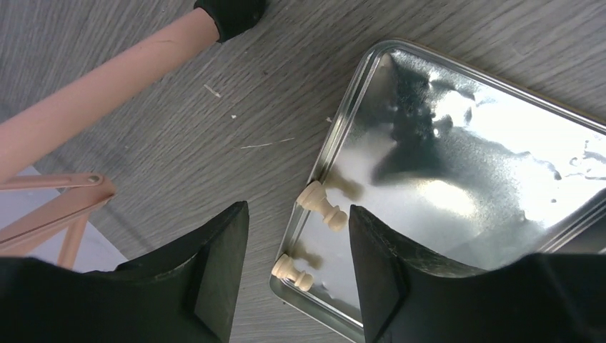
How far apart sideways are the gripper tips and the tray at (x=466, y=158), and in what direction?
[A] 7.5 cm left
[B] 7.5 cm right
B
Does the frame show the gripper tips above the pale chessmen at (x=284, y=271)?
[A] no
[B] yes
B
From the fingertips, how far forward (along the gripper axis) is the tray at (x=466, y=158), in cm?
1.0 cm.
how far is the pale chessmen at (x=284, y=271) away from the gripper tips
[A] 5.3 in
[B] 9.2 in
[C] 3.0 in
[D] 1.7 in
C
